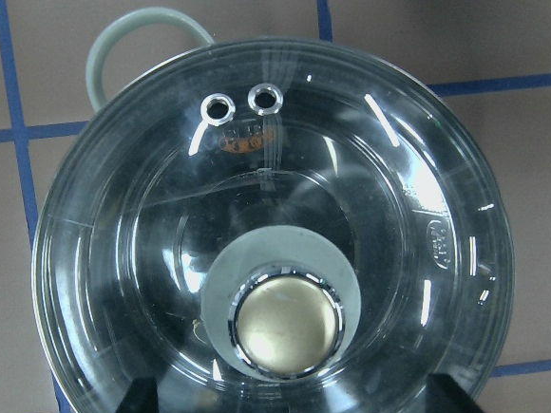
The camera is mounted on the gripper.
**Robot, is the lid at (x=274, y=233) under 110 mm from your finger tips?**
yes

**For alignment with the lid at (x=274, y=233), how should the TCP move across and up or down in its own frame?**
left: 4 mm / up: 53 mm

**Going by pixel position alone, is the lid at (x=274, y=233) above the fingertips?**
yes

